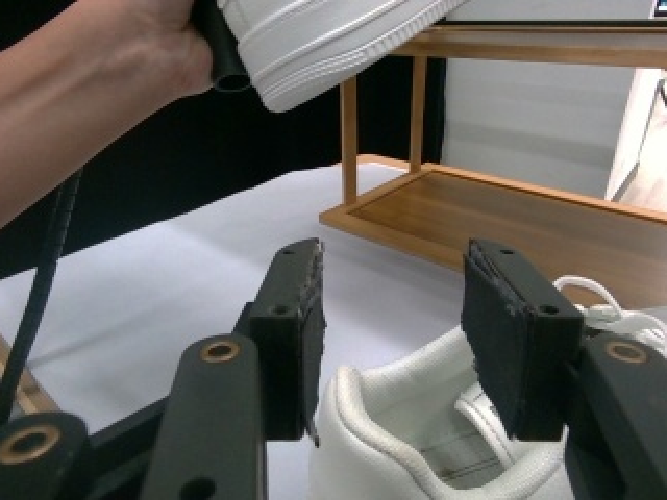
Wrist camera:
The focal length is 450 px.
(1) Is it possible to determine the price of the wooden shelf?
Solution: No, the price of the wooden shelf cannot be determined from the photo.
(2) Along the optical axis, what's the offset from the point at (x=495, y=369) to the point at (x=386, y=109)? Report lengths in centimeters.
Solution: 178.8 centimeters
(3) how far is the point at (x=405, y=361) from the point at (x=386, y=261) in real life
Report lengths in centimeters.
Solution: 24.2 centimeters
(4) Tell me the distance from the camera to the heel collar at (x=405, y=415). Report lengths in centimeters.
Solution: 20.4 centimeters
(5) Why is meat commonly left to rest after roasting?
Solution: Resting allows the juices to redistribute, so that the meat stays moist when it is carved.
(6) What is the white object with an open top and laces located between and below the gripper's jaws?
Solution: It is a white shoe.
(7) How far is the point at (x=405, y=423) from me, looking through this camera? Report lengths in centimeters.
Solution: 20.6 centimeters
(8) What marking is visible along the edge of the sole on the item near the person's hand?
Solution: Fine lines run along the edge of the sole.
